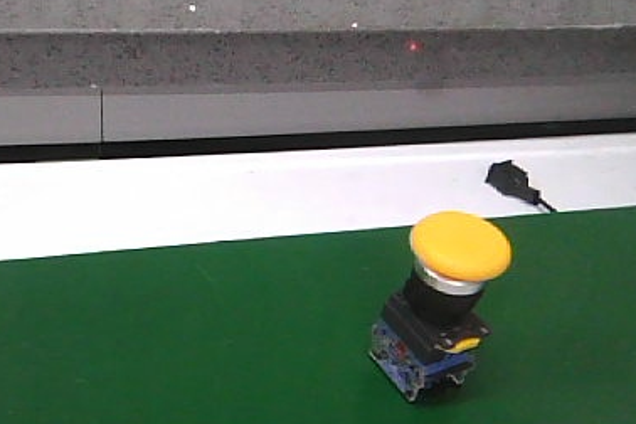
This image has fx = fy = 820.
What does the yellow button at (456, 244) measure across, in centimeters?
Somewhere near 3.7 centimeters.
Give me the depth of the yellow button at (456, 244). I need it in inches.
About 12.1 inches.
